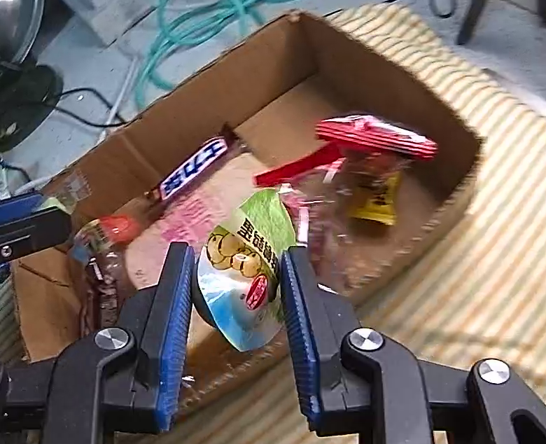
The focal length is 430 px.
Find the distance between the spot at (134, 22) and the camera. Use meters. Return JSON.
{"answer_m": 0.475}
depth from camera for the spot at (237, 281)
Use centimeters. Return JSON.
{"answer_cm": 11.7}
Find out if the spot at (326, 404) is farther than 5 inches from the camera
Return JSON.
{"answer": false}
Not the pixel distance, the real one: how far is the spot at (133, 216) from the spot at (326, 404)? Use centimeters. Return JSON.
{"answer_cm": 25.4}
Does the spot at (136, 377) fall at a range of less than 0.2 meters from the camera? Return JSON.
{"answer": true}
